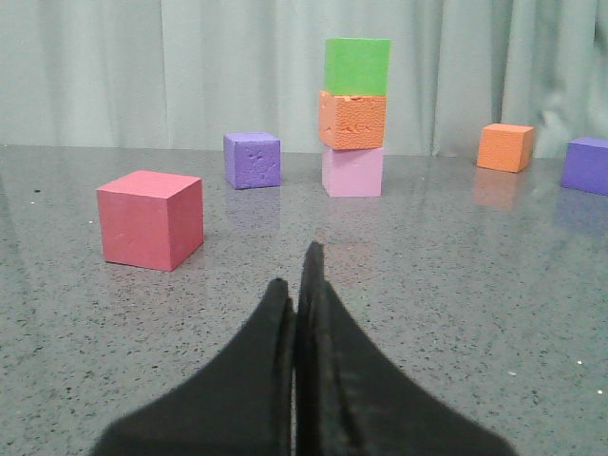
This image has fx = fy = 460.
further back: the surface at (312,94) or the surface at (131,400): surface at (312,94)
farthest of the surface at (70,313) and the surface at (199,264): surface at (199,264)
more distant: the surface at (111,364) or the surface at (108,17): surface at (108,17)
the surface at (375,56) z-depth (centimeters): 51.0
